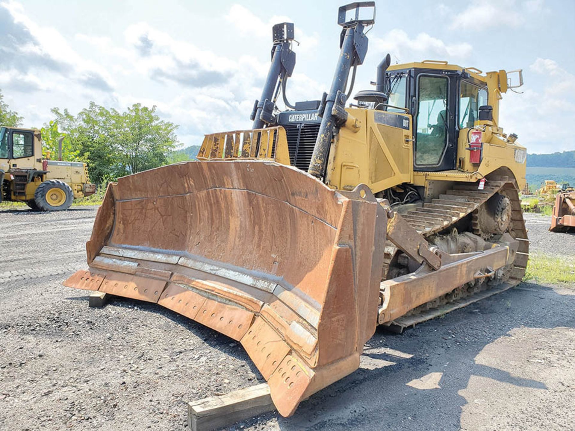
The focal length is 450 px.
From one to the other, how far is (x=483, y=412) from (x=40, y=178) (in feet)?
55.4

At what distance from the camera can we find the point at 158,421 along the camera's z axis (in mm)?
2506

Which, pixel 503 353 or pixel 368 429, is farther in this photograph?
pixel 503 353

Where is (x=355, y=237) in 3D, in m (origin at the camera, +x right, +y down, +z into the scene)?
(0.41, 0.13, 2.66)

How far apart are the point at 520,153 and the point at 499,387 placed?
465cm

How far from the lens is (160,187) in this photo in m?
4.75

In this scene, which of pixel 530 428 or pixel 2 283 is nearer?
pixel 530 428

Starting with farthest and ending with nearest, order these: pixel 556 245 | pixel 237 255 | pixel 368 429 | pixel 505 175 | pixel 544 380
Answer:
pixel 556 245, pixel 505 175, pixel 237 255, pixel 544 380, pixel 368 429

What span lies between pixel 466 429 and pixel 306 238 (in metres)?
1.56

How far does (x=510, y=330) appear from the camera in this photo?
442 cm

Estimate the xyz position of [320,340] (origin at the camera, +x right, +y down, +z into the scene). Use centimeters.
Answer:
(18, 71, 251)

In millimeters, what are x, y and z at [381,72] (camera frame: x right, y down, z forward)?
(1277, -1955, 6082)

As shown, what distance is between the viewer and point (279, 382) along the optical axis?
2.63m

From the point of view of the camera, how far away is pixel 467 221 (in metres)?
5.99

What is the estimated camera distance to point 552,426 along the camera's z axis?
2631 millimetres

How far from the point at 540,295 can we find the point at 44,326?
5822 millimetres

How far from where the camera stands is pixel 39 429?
2381mm

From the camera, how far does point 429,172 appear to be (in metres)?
5.62

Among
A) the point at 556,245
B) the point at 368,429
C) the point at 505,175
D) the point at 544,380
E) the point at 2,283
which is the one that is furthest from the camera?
the point at 556,245

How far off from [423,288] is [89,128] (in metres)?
31.6

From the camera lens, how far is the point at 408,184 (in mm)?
5844

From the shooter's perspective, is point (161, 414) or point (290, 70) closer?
point (161, 414)

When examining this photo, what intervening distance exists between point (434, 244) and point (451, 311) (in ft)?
2.68
